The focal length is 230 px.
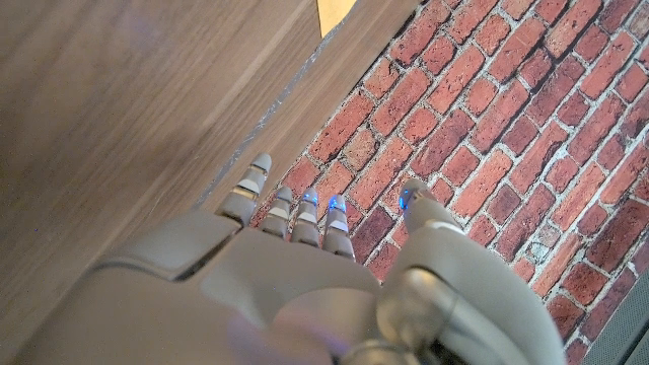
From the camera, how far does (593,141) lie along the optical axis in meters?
0.548

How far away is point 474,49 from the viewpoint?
544 mm

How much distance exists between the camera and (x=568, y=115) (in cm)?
54.6

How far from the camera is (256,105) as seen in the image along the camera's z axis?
236 millimetres

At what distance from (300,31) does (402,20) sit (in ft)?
1.312

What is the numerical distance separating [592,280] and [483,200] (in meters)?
0.310

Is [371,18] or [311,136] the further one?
[311,136]

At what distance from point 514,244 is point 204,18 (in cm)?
68.6

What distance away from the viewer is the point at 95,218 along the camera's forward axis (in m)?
0.159

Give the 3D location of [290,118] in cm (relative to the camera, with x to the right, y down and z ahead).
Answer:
(-5.6, -10.0, 33.5)

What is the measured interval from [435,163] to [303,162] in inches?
12.22

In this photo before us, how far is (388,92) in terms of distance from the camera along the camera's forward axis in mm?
535

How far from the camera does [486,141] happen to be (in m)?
0.535

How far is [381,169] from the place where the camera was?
52.8 centimetres

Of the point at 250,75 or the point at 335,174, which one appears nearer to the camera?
the point at 250,75

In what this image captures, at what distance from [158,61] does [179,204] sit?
0.151 meters

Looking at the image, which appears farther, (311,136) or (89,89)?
(311,136)

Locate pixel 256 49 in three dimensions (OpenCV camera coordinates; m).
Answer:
(-0.058, -0.106, 0.182)

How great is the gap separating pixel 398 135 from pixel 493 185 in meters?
0.251

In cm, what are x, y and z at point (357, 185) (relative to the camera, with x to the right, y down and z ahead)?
(6.8, -1.2, 52.6)

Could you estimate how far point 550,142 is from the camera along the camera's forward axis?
1.781 ft

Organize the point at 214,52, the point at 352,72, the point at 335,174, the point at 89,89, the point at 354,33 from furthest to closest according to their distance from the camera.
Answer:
1. the point at 335,174
2. the point at 352,72
3. the point at 354,33
4. the point at 214,52
5. the point at 89,89

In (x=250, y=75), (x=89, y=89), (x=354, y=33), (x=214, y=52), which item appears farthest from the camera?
(x=354, y=33)
